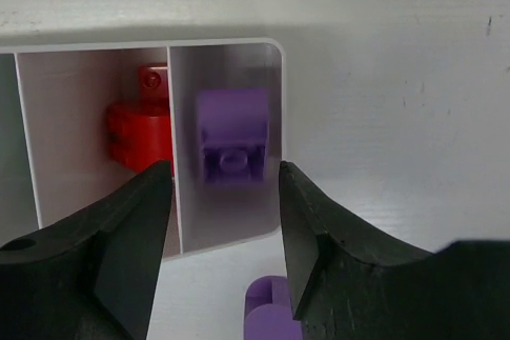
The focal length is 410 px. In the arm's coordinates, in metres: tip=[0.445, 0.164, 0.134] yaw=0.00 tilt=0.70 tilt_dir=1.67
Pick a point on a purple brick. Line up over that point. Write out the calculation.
Purple brick: pixel (233, 116)
Going straight down, the gripper lands at: (235, 140)
Error right in the image ~ -0.001 m
Error up in the image ~ 0.012 m
Image right, in the arm's axes = (cos(yaw), sin(yaw)) = (cos(0.00), sin(0.00)) = (1.000, 0.000)
Image up, in the arm's axes = (-sin(yaw), cos(yaw)) = (0.000, 1.000)
Move = error right * image right + error up * image up = -0.001 * (1.000, 0.000) + 0.012 * (0.000, 1.000) = (-0.001, 0.012) m
New position = tip + move = (0.445, 0.164) + (-0.001, 0.012) = (0.444, 0.176) m
Distance to move = sqrt((-0.001)**2 + 0.012**2) = 0.012 m
Lined up before the move (within 0.02 m)? 0.012 < 0.02, so yes
